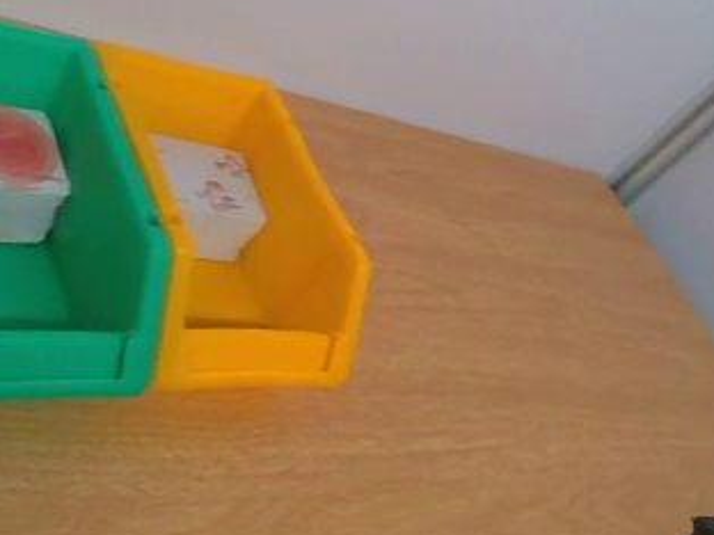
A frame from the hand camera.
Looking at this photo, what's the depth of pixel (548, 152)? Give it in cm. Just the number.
90.4

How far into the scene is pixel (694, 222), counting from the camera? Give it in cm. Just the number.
92.9

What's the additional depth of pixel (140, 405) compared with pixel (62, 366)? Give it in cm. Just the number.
6.0

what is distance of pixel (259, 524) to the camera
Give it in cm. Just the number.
41.4

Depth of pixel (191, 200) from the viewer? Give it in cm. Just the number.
46.9

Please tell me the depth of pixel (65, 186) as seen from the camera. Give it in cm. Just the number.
41.8

